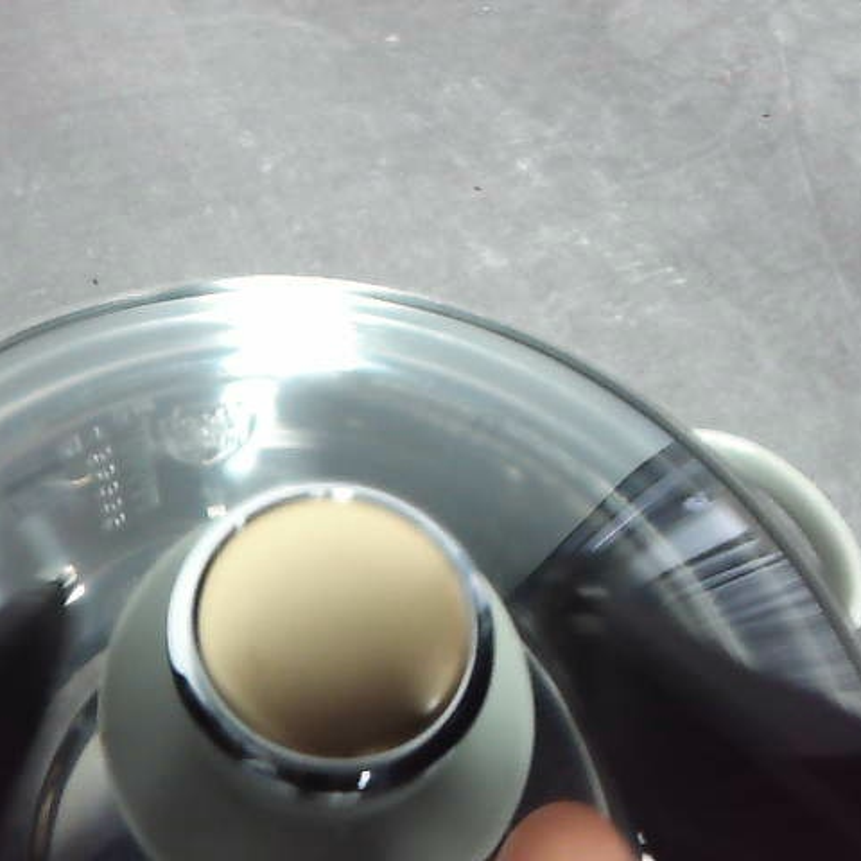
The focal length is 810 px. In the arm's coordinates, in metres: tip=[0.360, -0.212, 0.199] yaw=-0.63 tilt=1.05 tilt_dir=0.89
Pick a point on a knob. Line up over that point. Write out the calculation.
Knob: pixel (332, 626)
Spot straight below the gripper: (320, 627)
Error right in the picture ≈ 0.001 m
Error up in the picture ≈ -0.007 m
Picture right, in the arm's axes = (cos(yaw), sin(yaw)) = (cos(-0.63), sin(-0.63)) = (0.808, -0.589)
Picture up, in the arm's axes = (-sin(yaw), cos(yaw)) = (0.589, 0.808)
Move = error right × picture right + error up × picture up = 0.001 × (0.808, -0.589) + (-0.007) × (0.589, 0.808) = (-0.003, -0.006) m
Target = tip + move = (0.360, -0.212) + (-0.003, -0.006) = (0.357, -0.218) m
Distance to move = √((-0.003)² + (-0.006)²) = 0.007 m
Lined up already (within 0.02 m)? 0.007 < 0.02, so yes
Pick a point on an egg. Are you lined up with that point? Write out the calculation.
Egg: pixel (567, 833)
Spot straight below the gripper: (320, 627)
Error right in the picture ≈ 0.069 m
Error up in the picture ≈ -0.003 m
Picture right, in the arm's axes = (cos(yaw), sin(yaw)) = (cos(-0.63), sin(-0.63)) = (0.808, -0.589)
Picture up, in the arm's axes = (-sin(yaw), cos(yaw)) = (0.589, 0.808)
Move = error right × picture right + error up × picture up = 0.069 × (0.808, -0.589) + (-0.003) × (0.589, 0.808) = (0.054, -0.043) m
Target = tip + move = (0.360, -0.212) + (0.054, -0.043) = (0.414, -0.255) m
Distance to move = √(0.054² + (-0.043)²) = 0.069 m
Lined up (within 0.02 m)? 0.069 ≥ 0.02, so no
